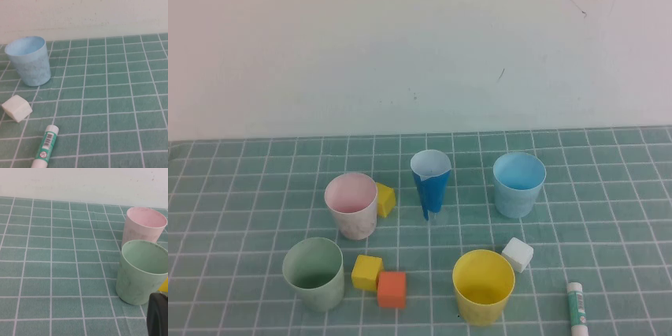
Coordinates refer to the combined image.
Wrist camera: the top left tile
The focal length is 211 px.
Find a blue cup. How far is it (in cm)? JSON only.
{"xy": [29, 61], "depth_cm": 40.2}
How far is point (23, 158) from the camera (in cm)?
32.2
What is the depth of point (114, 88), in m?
0.428
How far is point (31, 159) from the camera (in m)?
0.320
